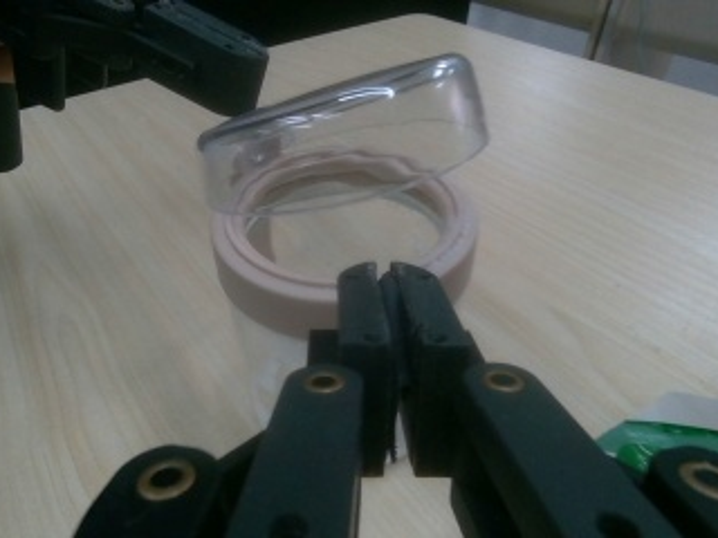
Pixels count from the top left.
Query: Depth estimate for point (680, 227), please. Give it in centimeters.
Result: 29.8
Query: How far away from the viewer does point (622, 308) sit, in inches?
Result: 9.7
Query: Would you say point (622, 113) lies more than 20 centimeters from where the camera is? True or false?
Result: true
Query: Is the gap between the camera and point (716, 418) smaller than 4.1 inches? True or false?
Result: false
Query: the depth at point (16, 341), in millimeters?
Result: 226
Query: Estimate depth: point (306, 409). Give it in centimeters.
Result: 6.3
